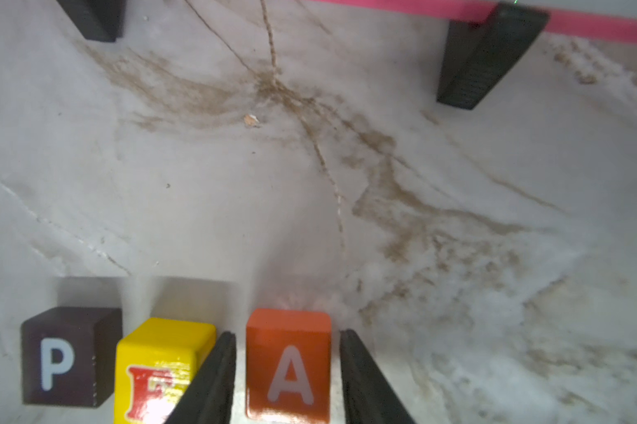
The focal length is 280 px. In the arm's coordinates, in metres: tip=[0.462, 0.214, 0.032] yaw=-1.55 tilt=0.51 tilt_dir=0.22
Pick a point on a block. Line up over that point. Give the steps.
Block: at (289, 364)
Where the gripper would land: (290, 347)
Error right in the picture: about 0.000 m
Error up in the picture: about -0.003 m
Picture right, in the arm's axes = (cos(yaw), sin(yaw)) = (cos(-1.55), sin(-1.55)) = (0.021, -1.000)
Picture up, in the arm's axes = (-sin(yaw), cos(yaw)) = (1.000, 0.021)
Move = error right * picture right + error up * picture up = 0.000 * (0.021, -1.000) + (-0.003) * (1.000, 0.021) = (-0.003, 0.000) m
Goal = tip + move = (0.462, 0.214) + (-0.003, 0.000) = (0.459, 0.214) m
Length of the move = sqrt((-0.003)^2 + 0.000^2) = 0.003 m
Lined up before the move (within 0.02 m)? 0.003 < 0.02, so yes
